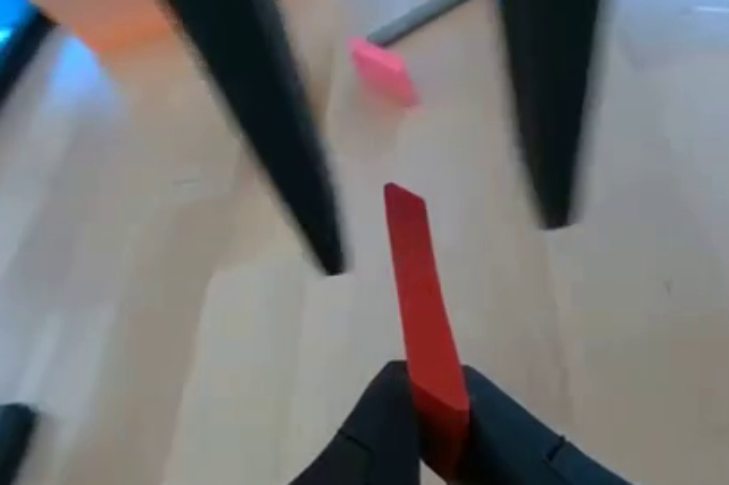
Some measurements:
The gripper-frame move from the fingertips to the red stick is 0.5 centimetres to the left, 1.9 centimetres up and 0.3 centimetres back.
